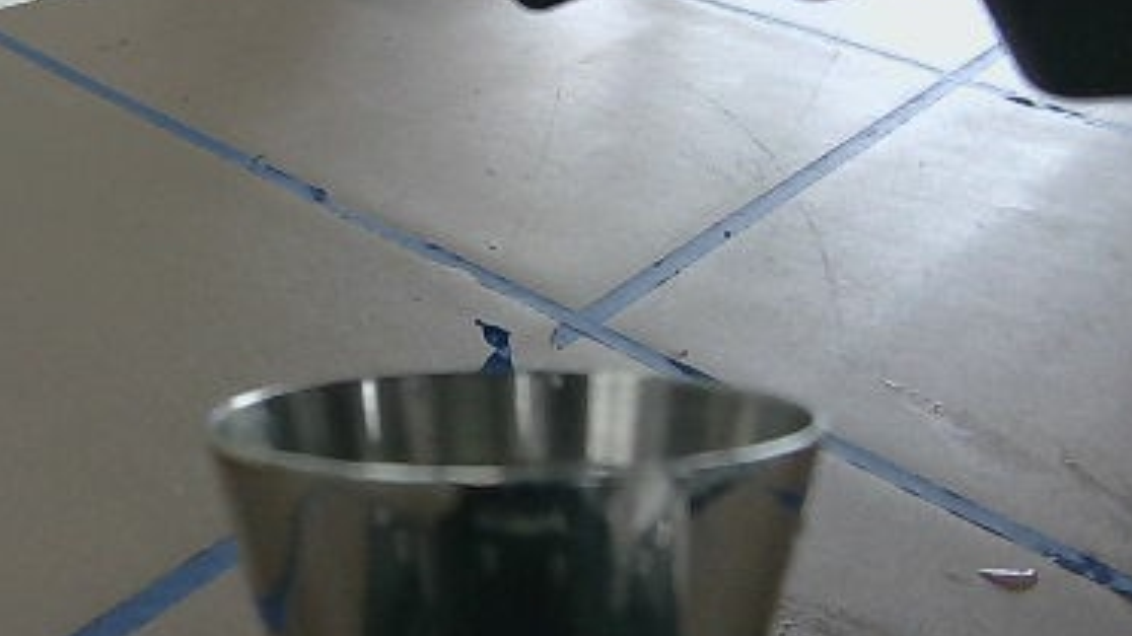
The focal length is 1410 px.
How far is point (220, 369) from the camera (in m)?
0.481
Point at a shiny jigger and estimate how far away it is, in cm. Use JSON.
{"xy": [515, 573], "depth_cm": 9.1}
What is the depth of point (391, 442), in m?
0.137
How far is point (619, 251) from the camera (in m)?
0.587
